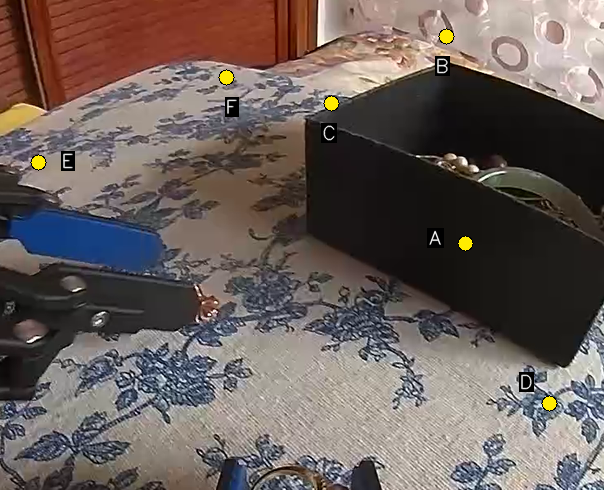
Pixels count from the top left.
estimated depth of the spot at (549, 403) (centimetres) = 16
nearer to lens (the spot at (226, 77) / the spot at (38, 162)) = spot at (38, 162)
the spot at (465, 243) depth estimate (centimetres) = 17
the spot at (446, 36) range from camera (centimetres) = 199
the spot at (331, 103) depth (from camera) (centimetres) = 36
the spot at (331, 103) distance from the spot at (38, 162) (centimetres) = 21
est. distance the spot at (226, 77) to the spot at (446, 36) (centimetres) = 188
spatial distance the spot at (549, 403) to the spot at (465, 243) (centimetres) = 6
